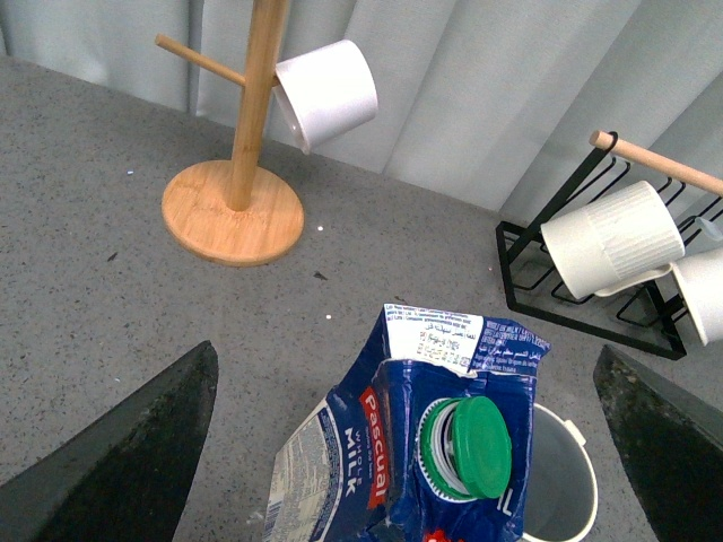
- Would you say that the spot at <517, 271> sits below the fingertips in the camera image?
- No.
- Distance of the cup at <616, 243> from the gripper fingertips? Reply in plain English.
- Approximately 36.6 cm.
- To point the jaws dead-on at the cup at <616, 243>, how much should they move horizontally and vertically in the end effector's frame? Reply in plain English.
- Shift 21.5 cm right and 10.4 cm down.
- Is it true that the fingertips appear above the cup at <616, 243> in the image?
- No.
